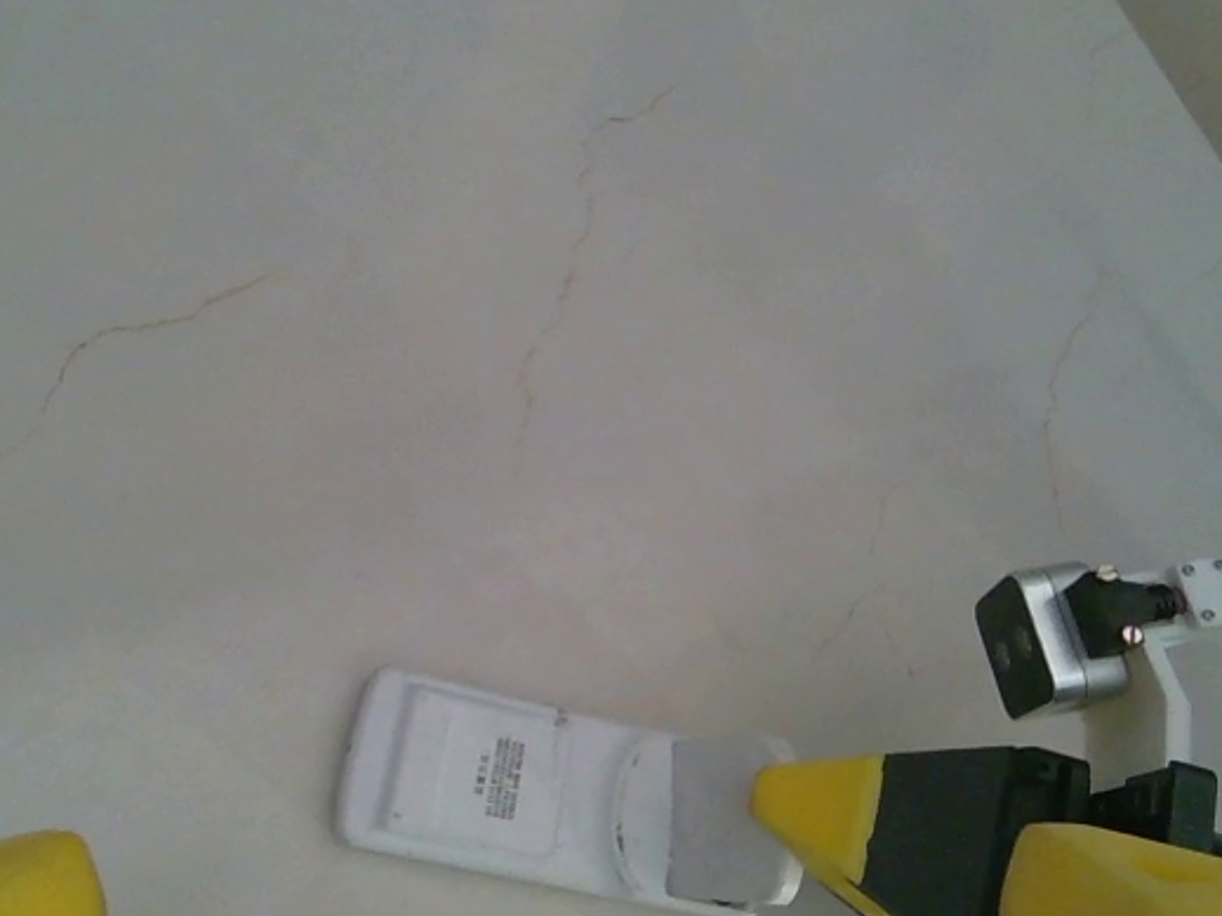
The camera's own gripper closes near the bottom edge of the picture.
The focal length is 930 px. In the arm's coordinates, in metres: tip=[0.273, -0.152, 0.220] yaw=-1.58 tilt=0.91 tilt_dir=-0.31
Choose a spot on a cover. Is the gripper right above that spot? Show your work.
Cover: at (716, 822)
Spot straight below the gripper: (307, 909)
Offset right in the picture ~ 0.122 m
Offset up in the picture ~ 0.025 m
Picture right, in the arm's axes = (cos(yaw), sin(yaw)) = (cos(-1.58), sin(-1.58)) = (-0.009, -1.000)
Picture up, in the arm's axes = (-sin(yaw), cos(yaw)) = (1.000, -0.009)
Move = offset right * picture right + offset up * picture up = 0.122 * (-0.009, -1.000) + 0.025 * (1.000, -0.009) = (0.024, -0.122) m
New position = tip + move = (0.273, -0.152) + (0.024, -0.122) = (0.297, -0.274) m
Length of the move = sqrt(0.024**2 + (-0.122)**2) = 0.124 m
Lined up (within 0.02 m)? 0.124 >= 0.02, so no
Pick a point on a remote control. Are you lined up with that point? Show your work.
Remote control: at (483, 780)
Spot straight below the gripper: (307, 909)
Offset right in the picture ~ 0.049 m
Offset up in the picture ~ 0.037 m
Picture right, in the arm's axes = (cos(yaw), sin(yaw)) = (cos(-1.58), sin(-1.58)) = (-0.009, -1.000)
Picture up, in the arm's axes = (-sin(yaw), cos(yaw)) = (1.000, -0.009)
Move = offset right * picture right + offset up * picture up = 0.049 * (-0.009, -1.000) + 0.037 * (1.000, -0.009) = (0.037, -0.049) m
New position = tip + move = (0.273, -0.152) + (0.037, -0.049) = (0.310, -0.201) m
Length of the move = sqrt(0.037**2 + (-0.049)**2) = 0.061 m
Lined up (within 0.02 m)? 0.061 >= 0.02, so no
